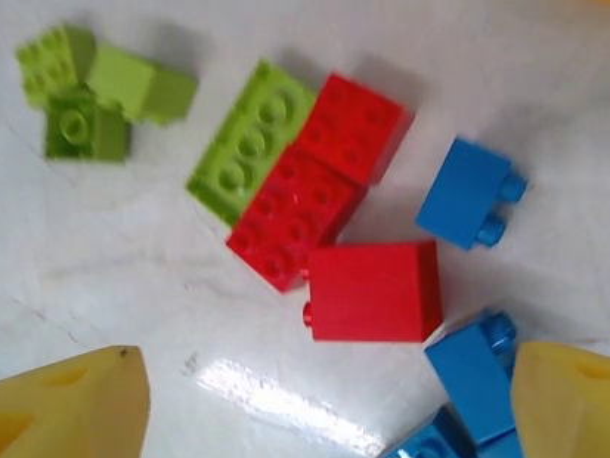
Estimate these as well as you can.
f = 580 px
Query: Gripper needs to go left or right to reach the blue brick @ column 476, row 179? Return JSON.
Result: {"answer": "right"}
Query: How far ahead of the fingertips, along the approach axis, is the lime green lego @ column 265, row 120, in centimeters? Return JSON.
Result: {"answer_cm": 14.9}
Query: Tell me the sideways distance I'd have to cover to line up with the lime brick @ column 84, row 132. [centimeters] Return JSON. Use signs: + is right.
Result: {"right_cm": -10.6}
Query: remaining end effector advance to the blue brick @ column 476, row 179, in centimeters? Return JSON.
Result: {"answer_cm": 9.1}
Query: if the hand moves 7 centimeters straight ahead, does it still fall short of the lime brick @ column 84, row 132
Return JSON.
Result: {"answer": true}
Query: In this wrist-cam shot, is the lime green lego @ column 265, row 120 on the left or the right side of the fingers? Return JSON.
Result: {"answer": "left"}
